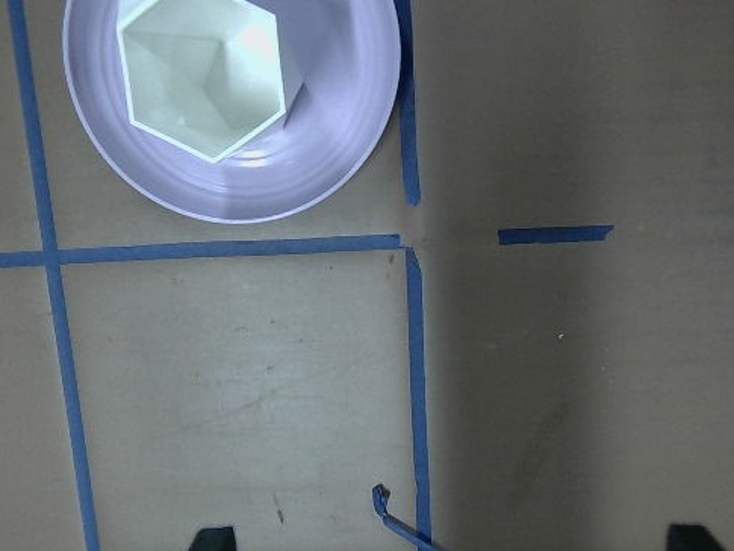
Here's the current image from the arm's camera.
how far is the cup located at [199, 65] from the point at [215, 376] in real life 205 mm
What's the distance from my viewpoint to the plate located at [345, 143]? 436 mm
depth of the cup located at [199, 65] 435 mm
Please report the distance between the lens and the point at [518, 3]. 423 mm
